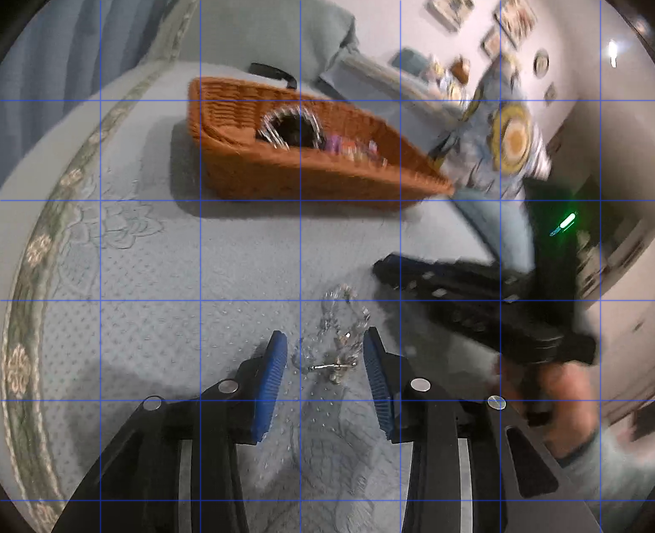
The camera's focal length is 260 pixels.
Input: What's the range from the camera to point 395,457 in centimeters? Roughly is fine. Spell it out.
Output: eleven centimetres
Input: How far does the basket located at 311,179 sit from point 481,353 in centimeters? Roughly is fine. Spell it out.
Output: twenty-two centimetres
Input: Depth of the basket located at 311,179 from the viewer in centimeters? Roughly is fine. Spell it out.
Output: nineteen centimetres
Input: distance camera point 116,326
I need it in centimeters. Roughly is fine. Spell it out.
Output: ten centimetres
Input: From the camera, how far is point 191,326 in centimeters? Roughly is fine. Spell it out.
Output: twelve centimetres
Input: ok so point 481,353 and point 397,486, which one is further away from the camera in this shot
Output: point 481,353
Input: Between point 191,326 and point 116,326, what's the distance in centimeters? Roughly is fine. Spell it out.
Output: four centimetres
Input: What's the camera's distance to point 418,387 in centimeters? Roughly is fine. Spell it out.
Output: seven centimetres
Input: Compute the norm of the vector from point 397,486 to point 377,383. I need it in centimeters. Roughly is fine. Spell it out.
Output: nine centimetres
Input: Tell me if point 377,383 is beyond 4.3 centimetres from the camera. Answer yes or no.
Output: yes
